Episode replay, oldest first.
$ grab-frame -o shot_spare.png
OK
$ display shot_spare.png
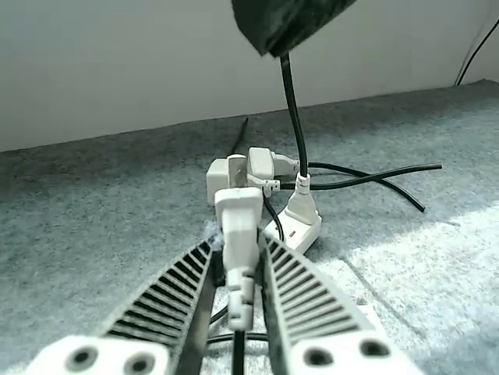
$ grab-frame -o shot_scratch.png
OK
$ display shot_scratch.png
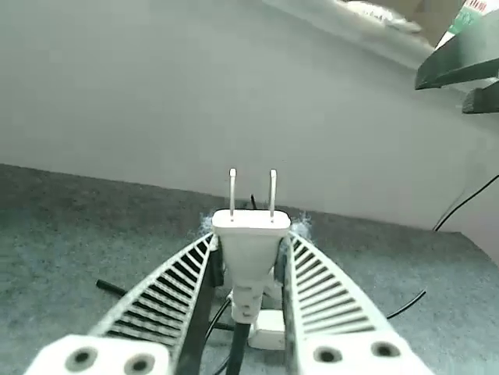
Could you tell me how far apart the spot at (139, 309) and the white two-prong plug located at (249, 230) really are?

4.6 centimetres

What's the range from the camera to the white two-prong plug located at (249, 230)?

12.2 centimetres

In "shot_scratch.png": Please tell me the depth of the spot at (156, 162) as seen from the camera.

43.9 centimetres

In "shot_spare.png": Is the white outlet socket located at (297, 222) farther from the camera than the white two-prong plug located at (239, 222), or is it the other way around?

the white outlet socket

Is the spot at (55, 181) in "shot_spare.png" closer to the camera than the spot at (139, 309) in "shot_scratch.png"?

no

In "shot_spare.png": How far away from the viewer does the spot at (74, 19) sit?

33.8 centimetres

